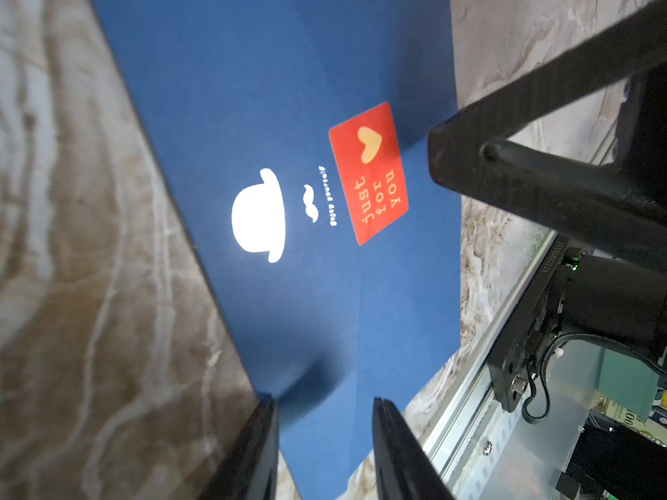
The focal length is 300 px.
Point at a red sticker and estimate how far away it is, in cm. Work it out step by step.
Location: (363, 140)
Endpoints: (358, 115), (386, 226)
Span in the image = √((386 − 358)² + (226 − 115)²) = 114 px
Real span ≈ 3.8 cm
Distance from the camera = focal length × real span / span in the image = 300 × 3.8 / 114 = 10.0 cm
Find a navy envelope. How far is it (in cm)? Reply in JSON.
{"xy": [253, 56], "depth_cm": 7.1}
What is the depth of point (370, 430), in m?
0.13
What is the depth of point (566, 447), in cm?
49.3
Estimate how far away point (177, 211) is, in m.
0.07
